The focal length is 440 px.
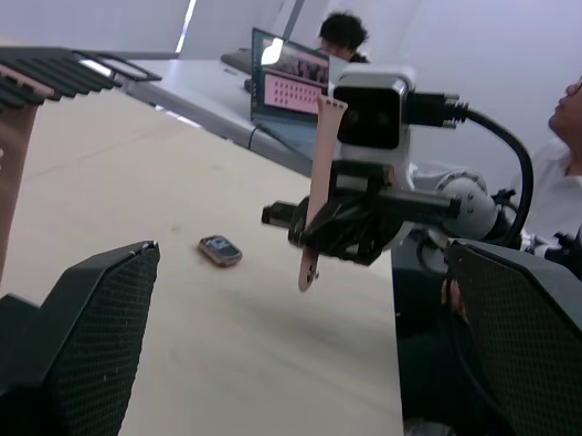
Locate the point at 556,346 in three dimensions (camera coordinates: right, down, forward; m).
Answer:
(0.041, 0.020, 0.069)

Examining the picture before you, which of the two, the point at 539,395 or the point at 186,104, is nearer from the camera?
the point at 539,395

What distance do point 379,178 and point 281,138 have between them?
81.8 cm

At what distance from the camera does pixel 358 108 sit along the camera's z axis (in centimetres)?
27.1

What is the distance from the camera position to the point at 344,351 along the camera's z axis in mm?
382

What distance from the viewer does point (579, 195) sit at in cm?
104.4

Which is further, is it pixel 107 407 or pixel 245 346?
pixel 245 346

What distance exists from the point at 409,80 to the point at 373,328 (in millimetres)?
262

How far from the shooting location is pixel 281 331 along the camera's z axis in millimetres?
367

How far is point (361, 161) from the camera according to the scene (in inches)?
11.37

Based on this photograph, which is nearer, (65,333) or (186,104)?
(65,333)

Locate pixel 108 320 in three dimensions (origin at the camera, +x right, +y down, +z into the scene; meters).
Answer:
(-0.031, 0.018, 0.073)

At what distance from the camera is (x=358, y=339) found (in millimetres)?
407

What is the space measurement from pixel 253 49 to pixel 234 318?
90.5 centimetres

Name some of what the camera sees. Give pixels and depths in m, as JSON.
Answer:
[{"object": "laptop", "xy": [289, 75], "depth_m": 1.209}]

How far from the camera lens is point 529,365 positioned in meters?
0.07

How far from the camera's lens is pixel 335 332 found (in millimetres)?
399

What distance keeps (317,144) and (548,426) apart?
0.17 metres
